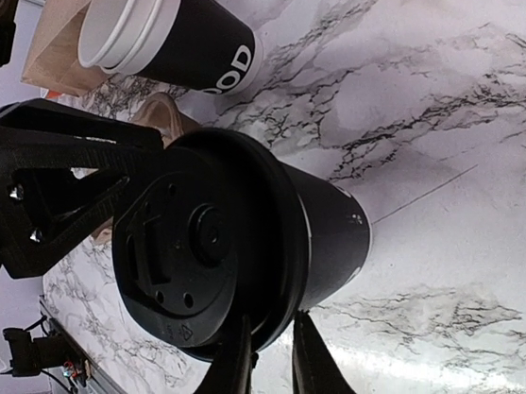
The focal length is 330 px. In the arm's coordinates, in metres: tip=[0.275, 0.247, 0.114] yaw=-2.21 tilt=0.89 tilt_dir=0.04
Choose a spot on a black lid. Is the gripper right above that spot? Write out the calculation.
Black lid: pixel (212, 240)
Spot straight below the gripper: (271, 329)
Gap right in the picture ≈ -0.011 m
Gap up in the picture ≈ 0.029 m
Picture right, in the arm's axes = (cos(yaw), sin(yaw)) = (cos(-2.21), sin(-2.21)) = (-0.597, -0.803)
Picture up, in the arm's axes = (-sin(yaw), cos(yaw)) = (0.803, -0.597)
Move = gap right * picture right + gap up * picture up = -0.011 * (-0.597, -0.803) + 0.029 * (0.803, -0.597) = (0.030, -0.008) m
New position = tip + move = (0.275, 0.247) + (0.030, -0.008) = (0.305, 0.239) m
Distance to move = sqrt(0.030^2 + (-0.008)^2) = 0.031 m
Lined up (within 0.02 m)? 0.031 >= 0.02, so no
